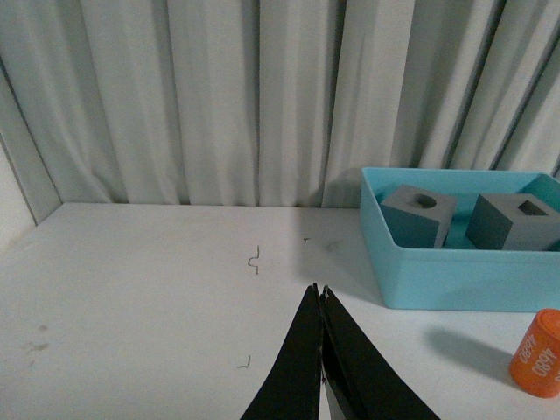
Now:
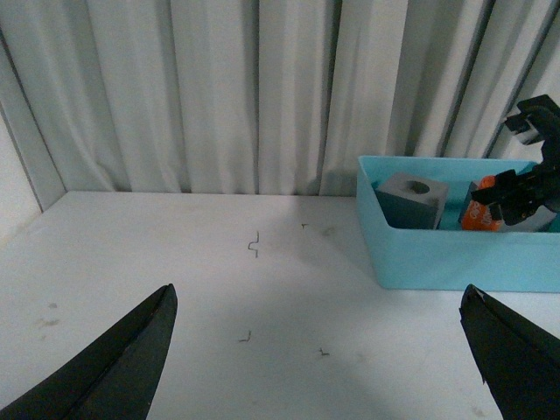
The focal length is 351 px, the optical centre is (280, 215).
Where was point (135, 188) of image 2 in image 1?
[132, 200]
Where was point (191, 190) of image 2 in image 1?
[190, 201]
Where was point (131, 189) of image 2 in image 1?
[128, 201]
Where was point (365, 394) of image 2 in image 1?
out of view
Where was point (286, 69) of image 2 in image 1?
[287, 78]
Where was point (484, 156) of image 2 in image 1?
[492, 166]
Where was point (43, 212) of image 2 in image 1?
[37, 225]
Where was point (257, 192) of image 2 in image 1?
[258, 203]
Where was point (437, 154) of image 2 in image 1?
[444, 164]
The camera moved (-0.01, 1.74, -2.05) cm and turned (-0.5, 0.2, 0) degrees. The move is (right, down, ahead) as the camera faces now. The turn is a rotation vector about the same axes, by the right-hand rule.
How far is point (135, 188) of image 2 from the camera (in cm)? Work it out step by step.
Match in image 1: (132, 200)
Lens distortion: small
With the camera's turn undone = (132, 200) rotated by (0.5, -0.2, 0) degrees = (130, 197)
Disparity in y = 197 - 188 = 9 px, too small to triangulate
Depth ≈ 67.8 cm
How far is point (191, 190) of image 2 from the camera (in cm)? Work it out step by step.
Match in image 1: (190, 201)
Lens distortion: small
With the camera's turn undone = (190, 201) rotated by (0.5, -0.2, 0) degrees = (189, 198)
Disparity in y = 198 - 190 = 8 px, too small to triangulate
Depth ≈ 69.6 cm
